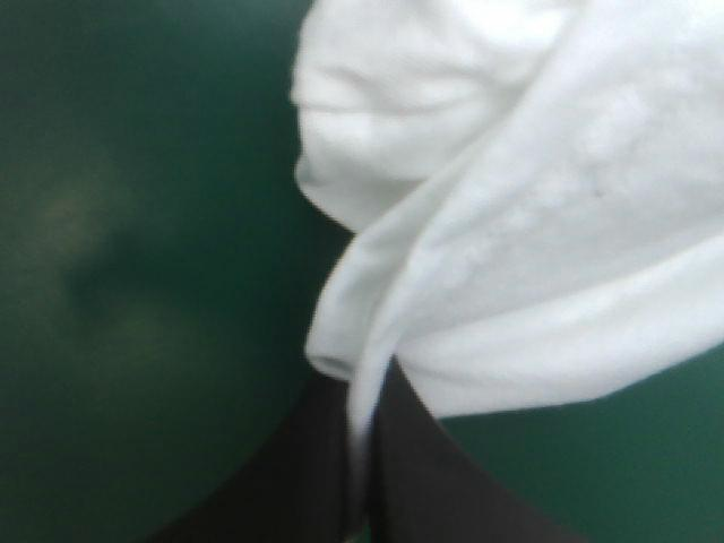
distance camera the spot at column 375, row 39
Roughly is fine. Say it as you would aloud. Ten centimetres
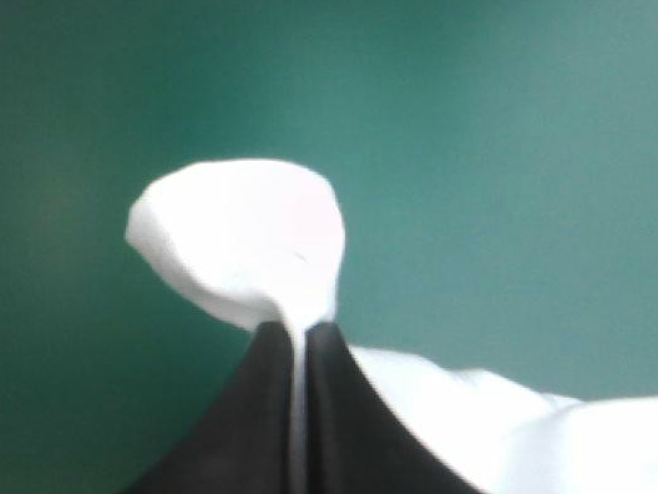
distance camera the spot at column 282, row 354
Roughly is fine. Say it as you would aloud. Ten centimetres
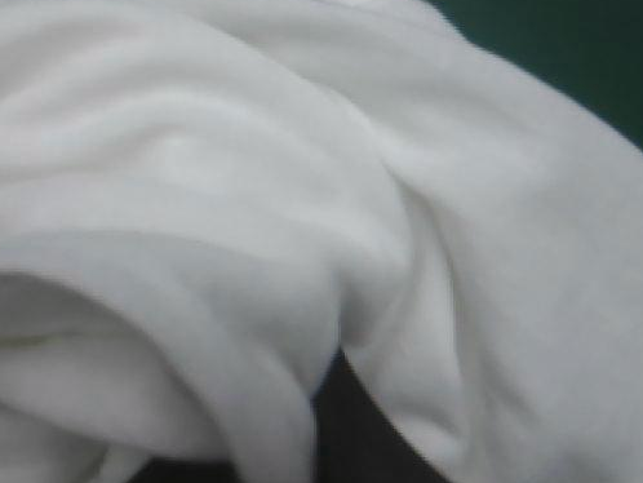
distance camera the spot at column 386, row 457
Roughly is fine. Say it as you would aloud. Eight centimetres
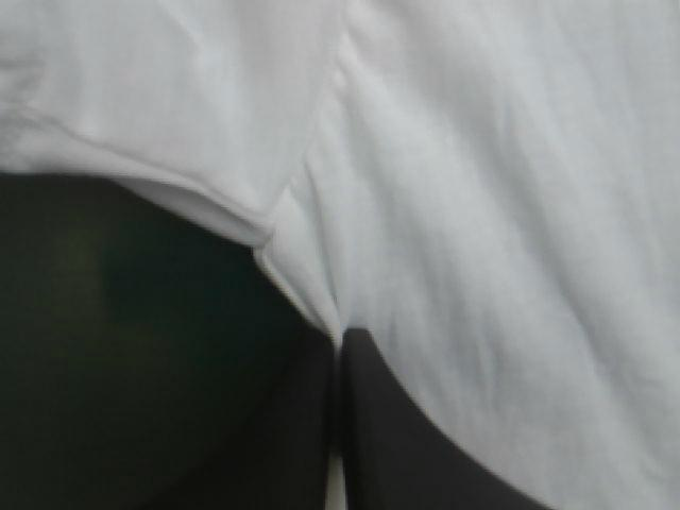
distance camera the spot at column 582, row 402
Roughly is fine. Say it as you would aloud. Thirteen centimetres
